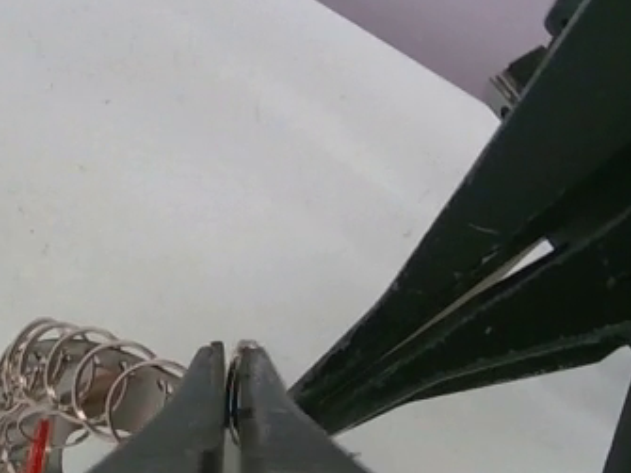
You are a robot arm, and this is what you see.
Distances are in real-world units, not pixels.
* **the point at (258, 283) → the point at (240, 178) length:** 0.097m
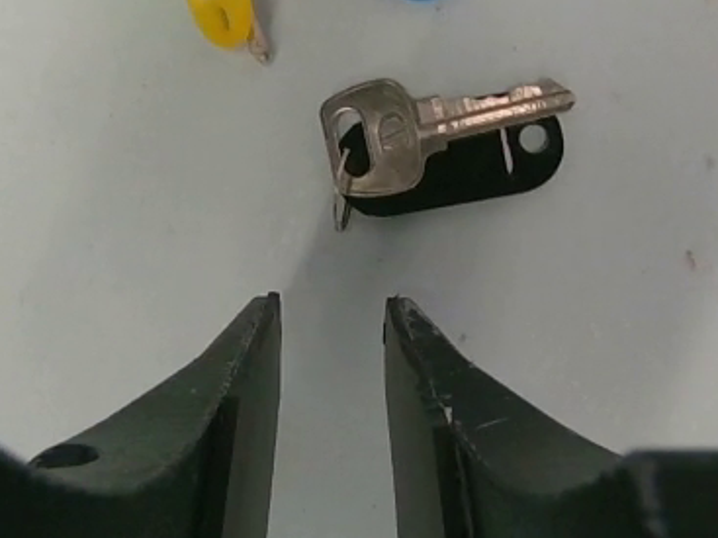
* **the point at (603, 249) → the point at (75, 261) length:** 0.119m
